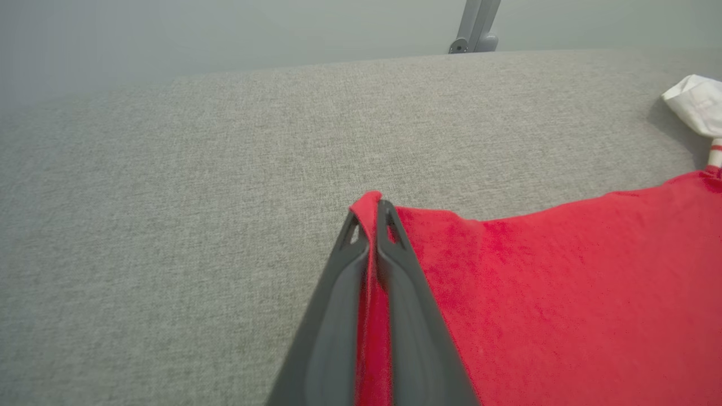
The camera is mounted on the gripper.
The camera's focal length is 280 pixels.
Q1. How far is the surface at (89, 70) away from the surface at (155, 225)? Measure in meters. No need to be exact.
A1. 0.54 metres.

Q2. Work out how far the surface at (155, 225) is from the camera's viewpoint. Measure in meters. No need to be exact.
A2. 0.14 metres.

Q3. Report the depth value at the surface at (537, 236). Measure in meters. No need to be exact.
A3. 0.14 metres.

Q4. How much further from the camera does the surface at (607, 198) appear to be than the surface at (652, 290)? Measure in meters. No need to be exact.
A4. 0.03 metres.

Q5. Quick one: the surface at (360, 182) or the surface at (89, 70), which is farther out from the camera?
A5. The surface at (89, 70).

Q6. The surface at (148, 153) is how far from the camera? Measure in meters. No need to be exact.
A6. 0.17 metres.

